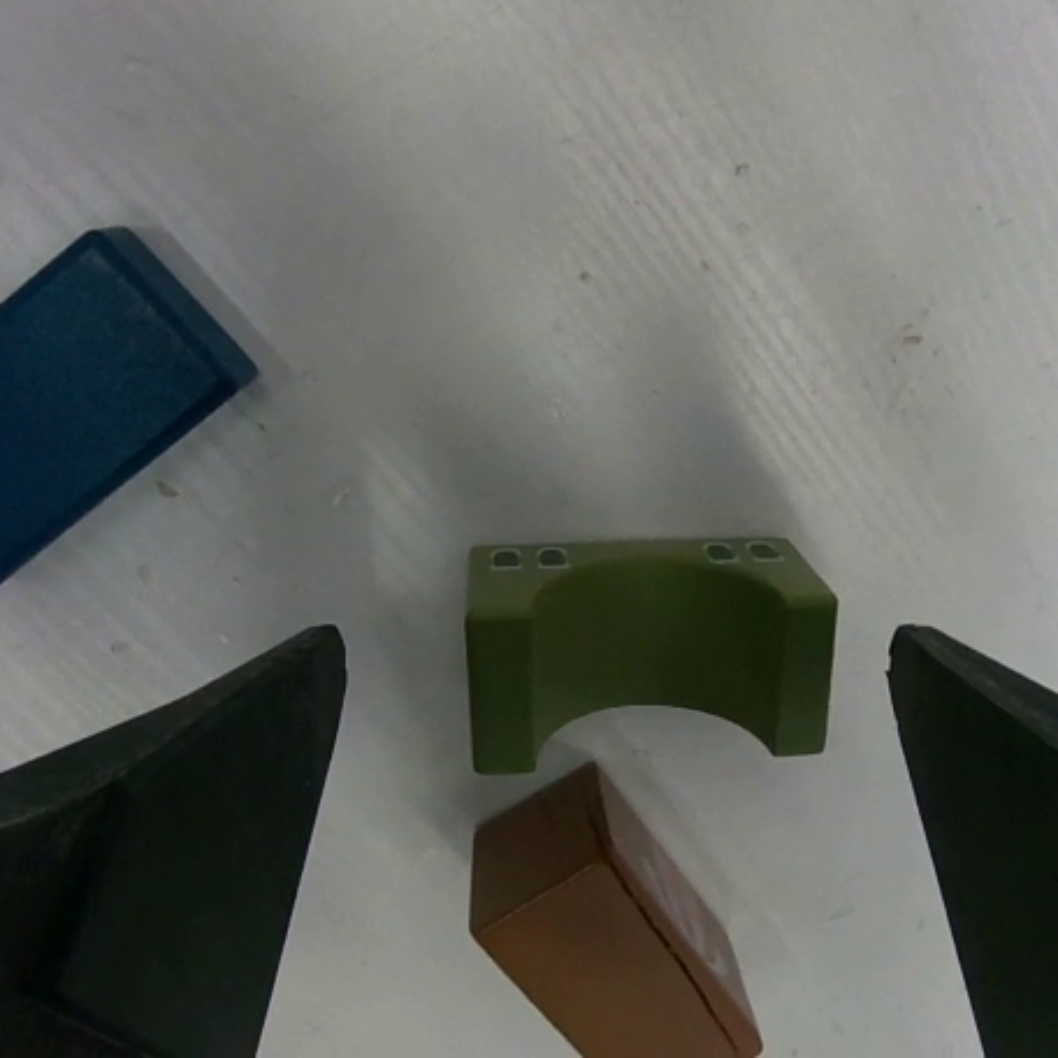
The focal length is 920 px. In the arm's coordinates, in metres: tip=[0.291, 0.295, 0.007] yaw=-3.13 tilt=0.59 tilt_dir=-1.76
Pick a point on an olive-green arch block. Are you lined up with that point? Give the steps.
Olive-green arch block: pixel (718, 627)
Spot straight below the gripper: (617, 608)
Error right in the image: about 0.017 m
Error up in the image: about -0.004 m
Image right, in the arm's axes = (cos(yaw), sin(yaw)) = (cos(-3.13), sin(-3.13)) = (-1.000, -0.012)
Image up, in the arm's axes = (-sin(yaw), cos(yaw)) = (0.012, -1.000)
Move = error right * image right + error up * image up = 0.017 * (-1.000, -0.012) + (-0.004) * (0.012, -1.000) = (-0.017, 0.004) m
Goal = tip + move = (0.291, 0.295) + (-0.017, 0.004) = (0.274, 0.299) m
Length of the move = sqrt((-0.017)^2 + 0.004^2) = 0.017 m
Lined up (within 0.02 m)? 0.017 < 0.02, so yes
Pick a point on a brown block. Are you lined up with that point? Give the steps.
Brown block: pixel (590, 917)
Spot straight below the gripper: (617, 608)
Error right in the image: about -0.007 m
Error up in the image: about -0.053 m
Image right, in the arm's axes = (cos(yaw), sin(yaw)) = (cos(-3.13), sin(-3.13)) = (-1.000, -0.012)
Image up, in the arm's axes = (-sin(yaw), cos(yaw)) = (0.012, -1.000)
Move = error right * image right + error up * image up = -0.007 * (-1.000, -0.012) + (-0.053) * (0.012, -1.000) = (0.006, 0.053) m
Goal = tip + move = (0.291, 0.295) + (0.006, 0.053) = (0.297, 0.348) m
Length of the move = sqrt(0.006^2 + 0.053^2) = 0.053 m
Lined up (within 0.02 m)? 0.053 >= 0.02, so no
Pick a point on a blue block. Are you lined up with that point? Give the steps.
Blue block: pixel (98, 363)
Spot straight below the gripper: (617, 608)
Error right in the image: about -0.077 m
Error up in the image: about 0.043 m
Image right, in the arm's axes = (cos(yaw), sin(yaw)) = (cos(-3.13), sin(-3.13)) = (-1.000, -0.012)
Image up, in the arm's axes = (-sin(yaw), cos(yaw)) = (0.012, -1.000)
Move = error right * image right + error up * image up = -0.077 * (-1.000, -0.012) + 0.043 * (0.012, -1.000) = (0.078, -0.042) m
Goal = tip + move = (0.291, 0.295) + (0.078, -0.042) = (0.369, 0.253) m
Length of the move = sqrt(0.078^2 + (-0.042)^2) = 0.089 m
Lined up (within 0.02 m)? 0.089 >= 0.02, so no
